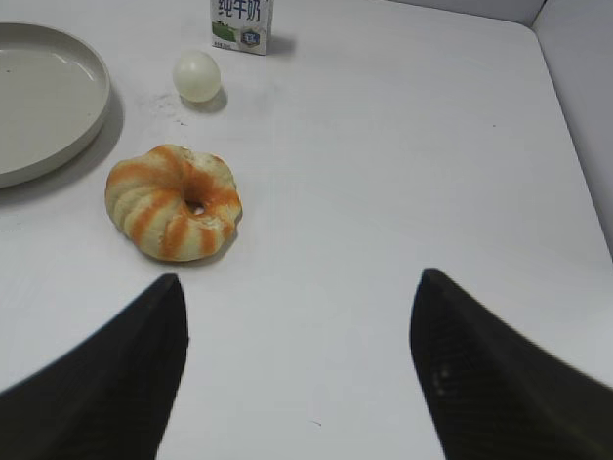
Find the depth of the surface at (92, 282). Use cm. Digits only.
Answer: 36
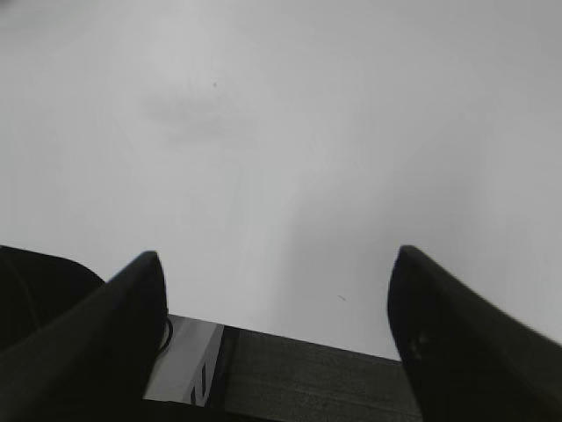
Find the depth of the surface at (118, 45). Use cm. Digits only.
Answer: 28
